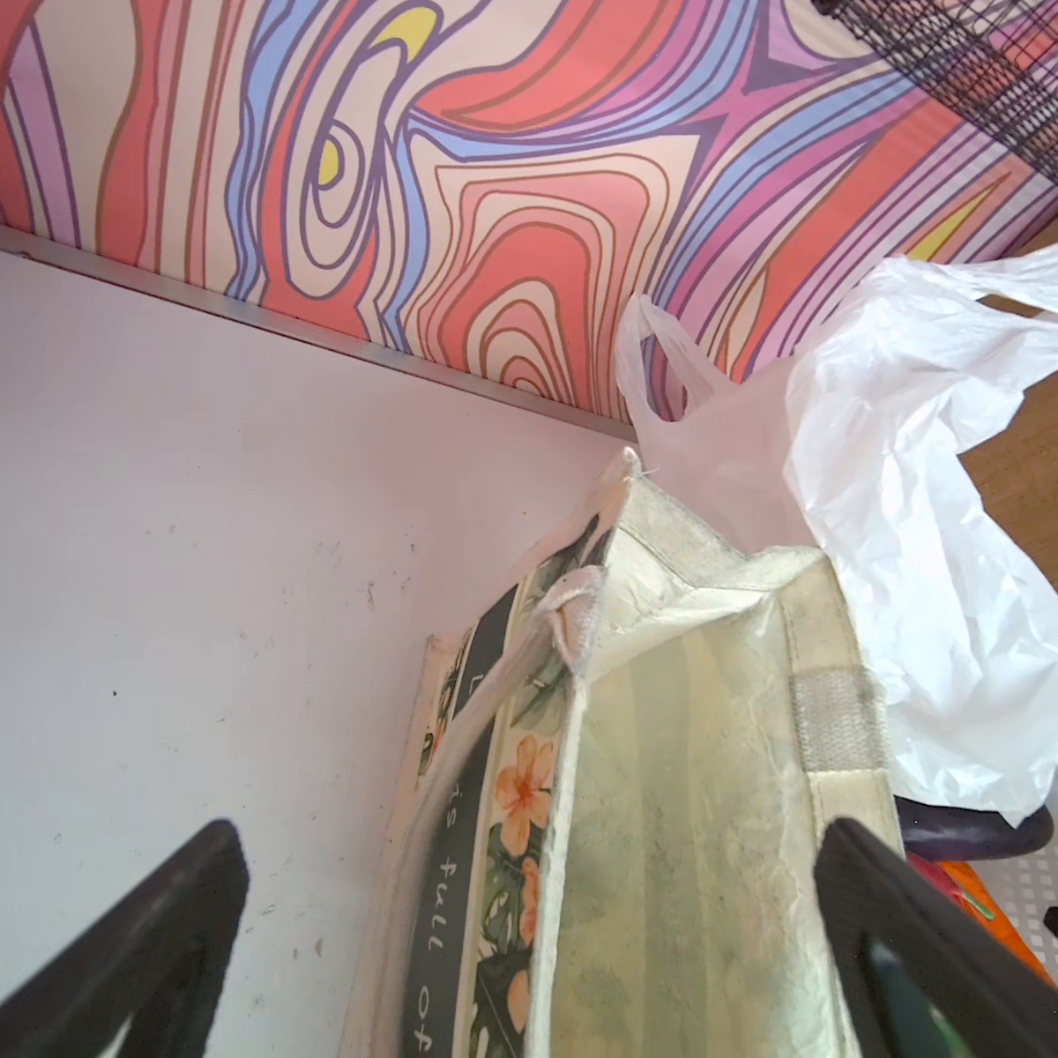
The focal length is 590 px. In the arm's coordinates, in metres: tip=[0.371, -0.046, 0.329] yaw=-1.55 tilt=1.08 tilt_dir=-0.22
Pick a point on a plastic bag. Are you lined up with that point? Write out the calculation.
Plastic bag: pixel (815, 453)
Spot straight below the gripper: (294, 908)
Offset right in the image ≈ 0.155 m
Offset up in the image ≈ 0.152 m
Image right, in the arm's axes = (cos(yaw), sin(yaw)) = (cos(-1.55), sin(-1.55)) = (0.021, -1.000)
Image up, in the arm's axes = (-sin(yaw), cos(yaw)) = (1.000, 0.021)
Move = offset right × image right + offset up × image up = 0.155 × (0.021, -1.000) + 0.152 × (1.000, 0.021) = (0.155, -0.152) m
Goal = tip + move = (0.371, -0.046) + (0.155, -0.152) = (0.526, -0.198) m
Length of the move = √(0.155² + (-0.152)²) = 0.217 m
Lined up (within 0.02 m)? 0.217 ≥ 0.02, so no
